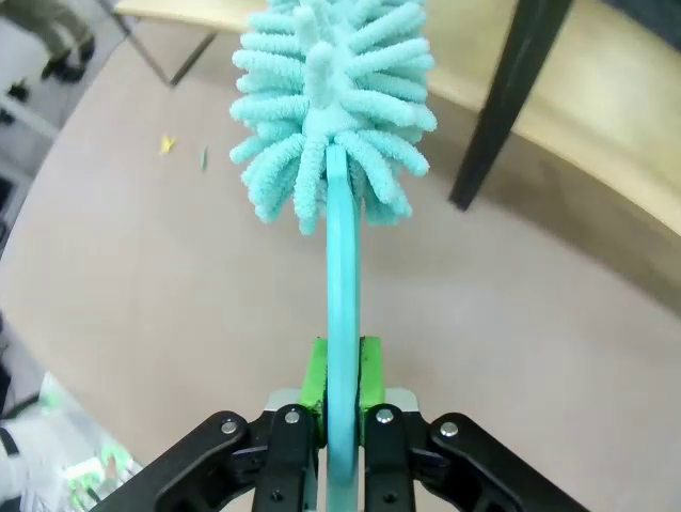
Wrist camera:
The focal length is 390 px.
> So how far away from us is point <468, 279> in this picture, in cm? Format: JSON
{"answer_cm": 36.8}
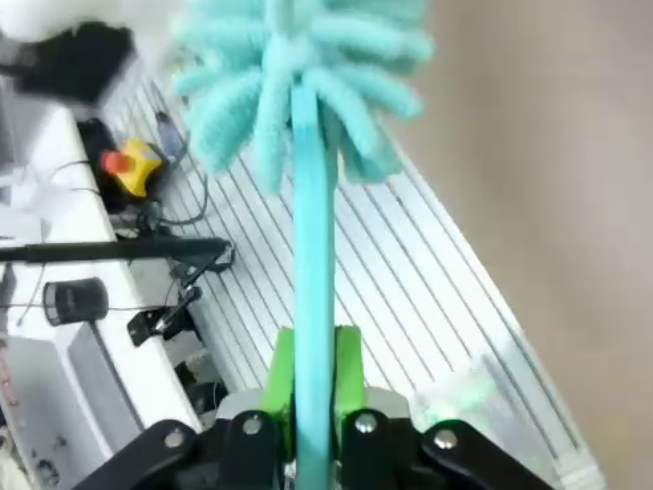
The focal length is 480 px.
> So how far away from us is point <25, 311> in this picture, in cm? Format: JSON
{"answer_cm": 100.0}
